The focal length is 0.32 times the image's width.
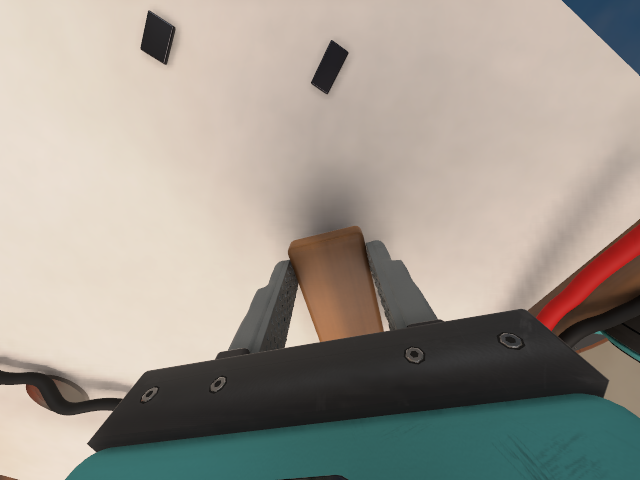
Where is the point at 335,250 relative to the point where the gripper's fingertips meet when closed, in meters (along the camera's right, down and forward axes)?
(0.003, -0.009, -0.010)

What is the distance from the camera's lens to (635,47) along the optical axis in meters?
0.136

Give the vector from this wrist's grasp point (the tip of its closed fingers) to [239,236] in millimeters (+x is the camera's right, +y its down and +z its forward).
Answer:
(-76, -19, 42)

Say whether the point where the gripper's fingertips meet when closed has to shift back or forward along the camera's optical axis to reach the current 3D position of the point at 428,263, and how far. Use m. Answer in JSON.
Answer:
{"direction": "forward", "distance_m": 0.046}

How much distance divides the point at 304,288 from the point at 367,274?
4.3 centimetres

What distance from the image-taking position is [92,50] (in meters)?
0.146

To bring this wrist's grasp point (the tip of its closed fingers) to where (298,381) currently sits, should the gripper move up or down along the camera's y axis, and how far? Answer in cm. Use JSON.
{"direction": "down", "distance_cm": 1.8}

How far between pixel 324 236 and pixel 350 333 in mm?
77

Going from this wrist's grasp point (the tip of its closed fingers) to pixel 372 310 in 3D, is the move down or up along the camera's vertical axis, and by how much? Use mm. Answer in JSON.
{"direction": "down", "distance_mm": 34}

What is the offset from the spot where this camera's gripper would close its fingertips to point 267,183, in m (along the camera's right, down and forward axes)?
(-0.048, -0.059, 0.024)

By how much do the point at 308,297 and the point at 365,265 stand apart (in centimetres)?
4.5

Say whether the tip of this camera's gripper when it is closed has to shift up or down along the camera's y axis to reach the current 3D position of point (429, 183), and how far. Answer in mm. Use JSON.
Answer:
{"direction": "up", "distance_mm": 58}

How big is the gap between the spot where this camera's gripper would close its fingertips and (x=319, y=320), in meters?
0.045

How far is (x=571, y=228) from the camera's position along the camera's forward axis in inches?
7.13

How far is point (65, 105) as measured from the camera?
15.9 centimetres

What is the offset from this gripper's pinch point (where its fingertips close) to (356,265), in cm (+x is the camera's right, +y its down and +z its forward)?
(1.6, 0.0, -0.6)

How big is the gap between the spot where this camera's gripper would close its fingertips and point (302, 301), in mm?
83

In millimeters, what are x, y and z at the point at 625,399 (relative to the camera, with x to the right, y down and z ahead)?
(1314, 686, 977)

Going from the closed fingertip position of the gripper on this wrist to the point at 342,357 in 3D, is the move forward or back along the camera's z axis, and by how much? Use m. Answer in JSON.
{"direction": "back", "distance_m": 0.094}

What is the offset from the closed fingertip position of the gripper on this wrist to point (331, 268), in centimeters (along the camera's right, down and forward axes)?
(0.0, 0.3, -0.5)
